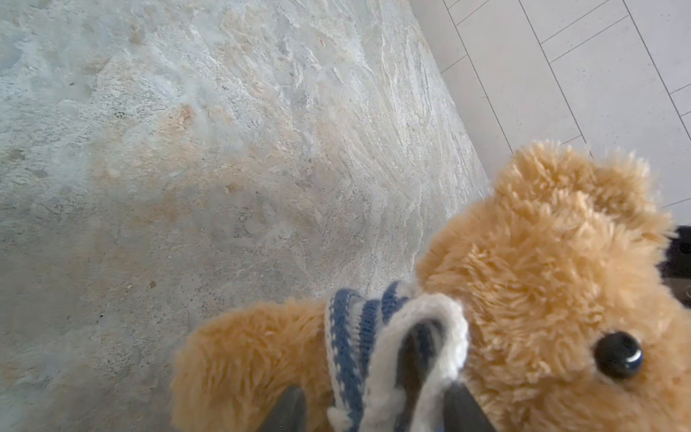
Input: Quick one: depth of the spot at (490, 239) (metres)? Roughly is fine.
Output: 0.12 metres.
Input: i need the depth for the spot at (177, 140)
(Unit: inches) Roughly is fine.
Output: 11 inches.
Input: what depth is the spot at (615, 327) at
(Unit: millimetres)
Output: 103 millimetres.
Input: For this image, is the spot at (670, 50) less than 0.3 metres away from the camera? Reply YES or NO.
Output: NO.
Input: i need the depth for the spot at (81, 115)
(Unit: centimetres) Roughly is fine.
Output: 23 centimetres.
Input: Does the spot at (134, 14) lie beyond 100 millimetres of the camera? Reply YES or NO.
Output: YES.
